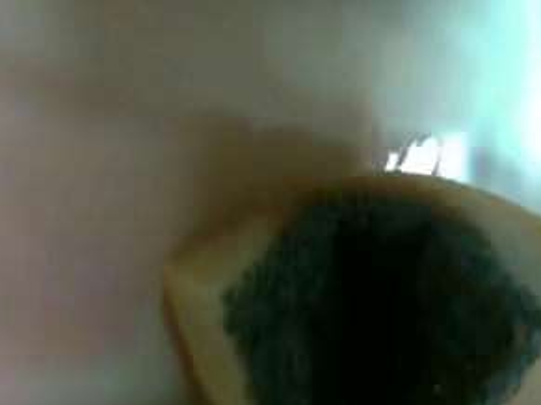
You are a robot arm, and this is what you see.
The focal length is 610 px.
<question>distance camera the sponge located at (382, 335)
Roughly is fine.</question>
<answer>approx. 7 cm</answer>
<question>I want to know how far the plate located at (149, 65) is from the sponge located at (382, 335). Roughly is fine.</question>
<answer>approx. 4 cm</answer>
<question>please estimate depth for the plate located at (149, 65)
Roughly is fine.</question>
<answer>approx. 7 cm</answer>
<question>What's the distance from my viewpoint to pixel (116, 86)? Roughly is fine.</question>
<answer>approx. 7 cm</answer>
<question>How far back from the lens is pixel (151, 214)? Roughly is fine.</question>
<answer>approx. 7 cm</answer>
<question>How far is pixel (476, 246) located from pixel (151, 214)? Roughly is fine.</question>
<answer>approx. 4 cm</answer>
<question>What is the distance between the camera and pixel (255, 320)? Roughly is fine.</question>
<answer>approx. 7 cm</answer>
